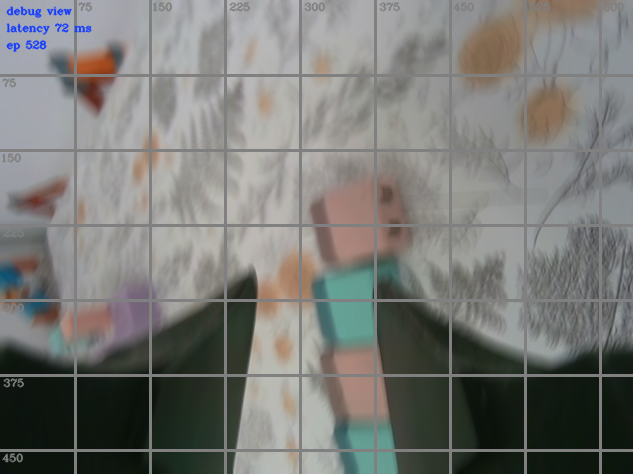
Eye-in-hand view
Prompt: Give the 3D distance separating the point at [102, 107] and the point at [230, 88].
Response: Approximately 0.290 metres.

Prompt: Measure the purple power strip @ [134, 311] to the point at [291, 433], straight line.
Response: My estimate is 0.226 metres.

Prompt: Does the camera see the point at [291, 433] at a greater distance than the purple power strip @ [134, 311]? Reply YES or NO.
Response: NO.

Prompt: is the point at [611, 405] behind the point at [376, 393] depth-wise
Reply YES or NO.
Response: NO.

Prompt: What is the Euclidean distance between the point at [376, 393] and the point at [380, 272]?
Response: They're about 0.063 metres apart.

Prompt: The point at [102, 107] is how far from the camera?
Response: Approximately 0.503 metres.

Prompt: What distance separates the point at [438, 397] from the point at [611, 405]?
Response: Roughly 0.038 metres.

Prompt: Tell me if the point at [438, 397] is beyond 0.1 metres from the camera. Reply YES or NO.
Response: NO.

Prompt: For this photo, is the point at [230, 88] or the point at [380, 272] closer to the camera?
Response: The point at [380, 272] is in front.

